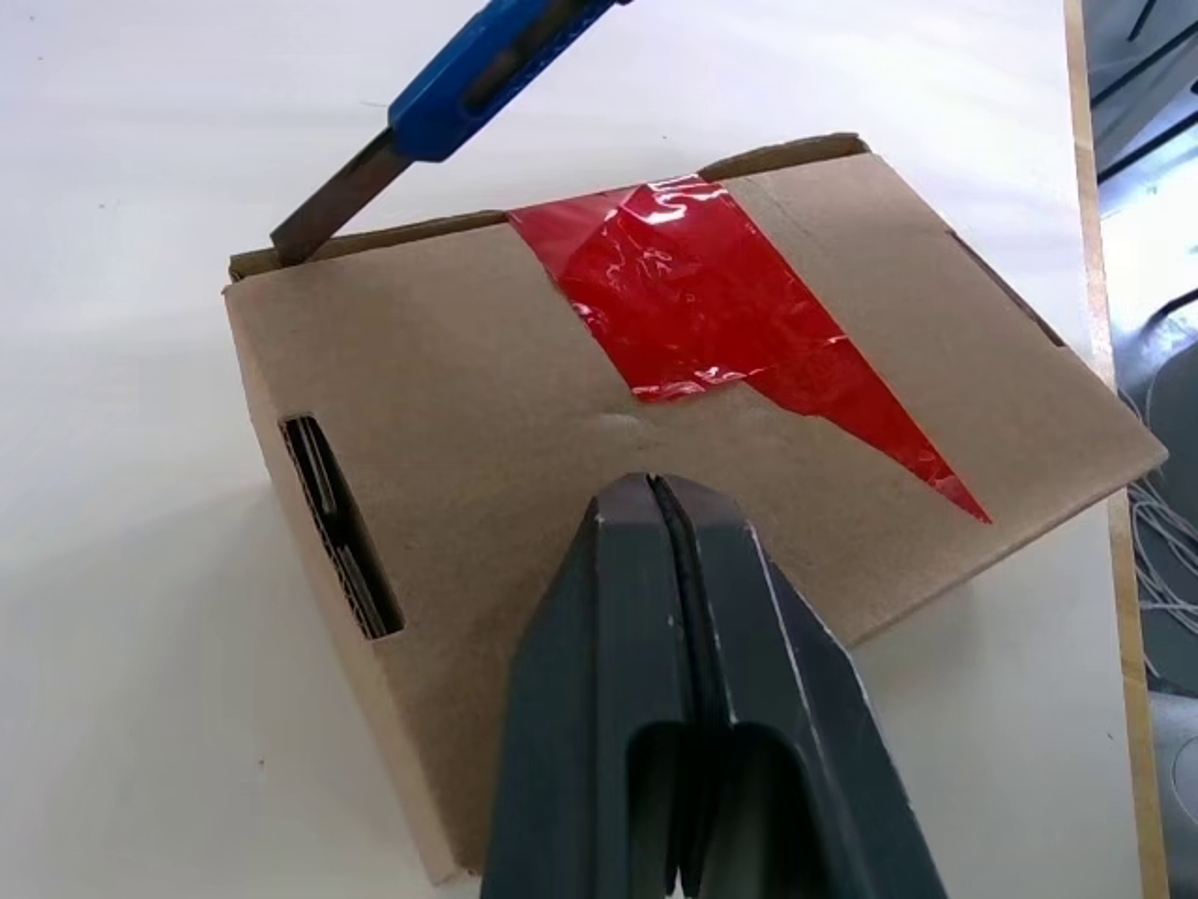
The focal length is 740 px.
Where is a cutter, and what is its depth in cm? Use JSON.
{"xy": [489, 62], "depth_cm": 10.2}
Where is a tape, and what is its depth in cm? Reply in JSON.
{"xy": [723, 309], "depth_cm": 13.9}
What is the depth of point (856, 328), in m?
0.144
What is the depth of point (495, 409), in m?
0.112
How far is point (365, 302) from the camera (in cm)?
11.9
